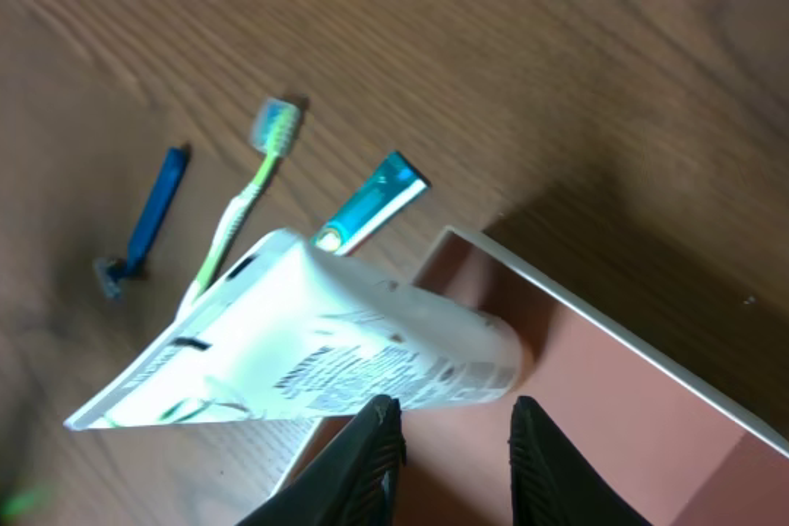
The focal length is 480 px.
To reach the green toothbrush near [276, 119], the hand has to go left.
Looking down the gripper's axis, the fingertips are behind the green toothbrush near [276, 119] by 249 mm.
